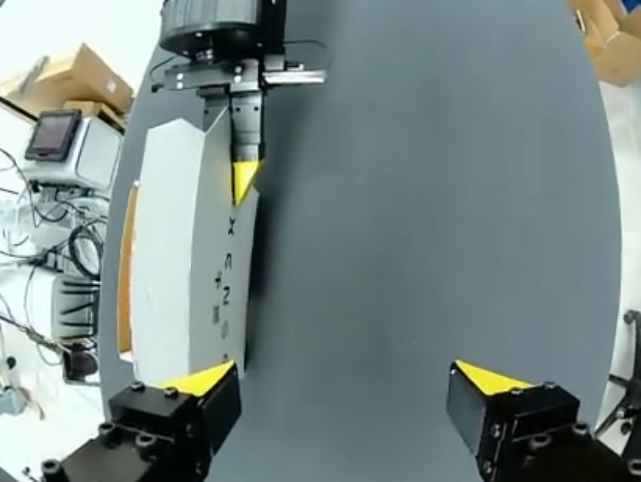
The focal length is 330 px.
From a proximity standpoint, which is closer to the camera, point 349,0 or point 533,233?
point 533,233

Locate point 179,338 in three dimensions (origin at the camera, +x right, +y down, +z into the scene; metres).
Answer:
(-0.077, 0.052, 0.161)

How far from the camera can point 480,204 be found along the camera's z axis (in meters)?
0.340

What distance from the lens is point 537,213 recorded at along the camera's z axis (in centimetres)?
33.5

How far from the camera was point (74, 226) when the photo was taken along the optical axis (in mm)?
1014

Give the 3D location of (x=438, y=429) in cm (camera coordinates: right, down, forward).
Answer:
(13.1, 21.4, 31.3)

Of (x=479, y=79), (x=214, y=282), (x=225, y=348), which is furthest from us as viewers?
(x=479, y=79)

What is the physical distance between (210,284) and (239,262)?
3.21 inches

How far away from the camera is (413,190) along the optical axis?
34.5 cm

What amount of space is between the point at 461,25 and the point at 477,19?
0.038m

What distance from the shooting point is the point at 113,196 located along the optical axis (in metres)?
0.365

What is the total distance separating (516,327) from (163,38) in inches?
16.56

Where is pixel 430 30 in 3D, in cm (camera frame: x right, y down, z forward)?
(14.5, -29.4, 37.0)

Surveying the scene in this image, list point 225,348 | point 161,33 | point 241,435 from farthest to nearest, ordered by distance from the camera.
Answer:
point 241,435
point 225,348
point 161,33

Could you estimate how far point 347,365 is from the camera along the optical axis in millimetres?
328

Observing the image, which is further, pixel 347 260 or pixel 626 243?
pixel 626 243

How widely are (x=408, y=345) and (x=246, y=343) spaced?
0.569 ft

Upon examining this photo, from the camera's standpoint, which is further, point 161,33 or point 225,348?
point 225,348

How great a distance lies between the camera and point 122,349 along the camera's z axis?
12.08 inches

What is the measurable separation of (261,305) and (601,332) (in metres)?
0.442

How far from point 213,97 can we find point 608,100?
6.365 ft

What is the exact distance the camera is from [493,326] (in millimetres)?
323

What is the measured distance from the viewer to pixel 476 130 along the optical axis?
0.350 m
